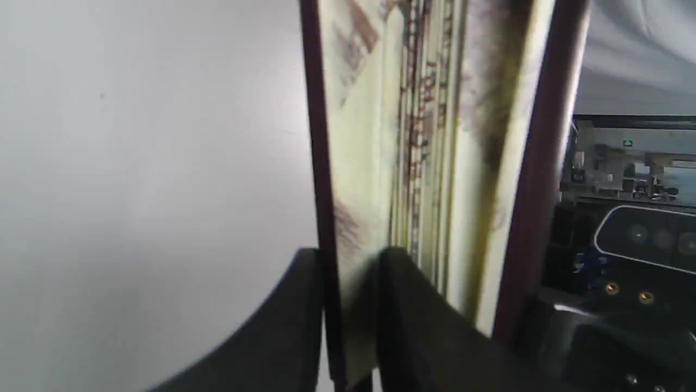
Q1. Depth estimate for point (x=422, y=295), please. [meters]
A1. roughly 0.092 meters

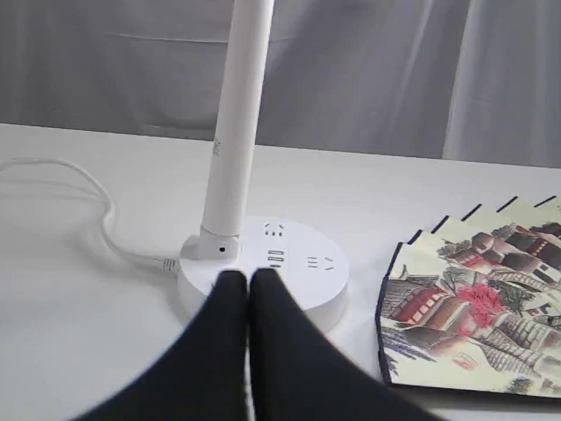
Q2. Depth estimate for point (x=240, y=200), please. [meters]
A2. roughly 0.417 meters

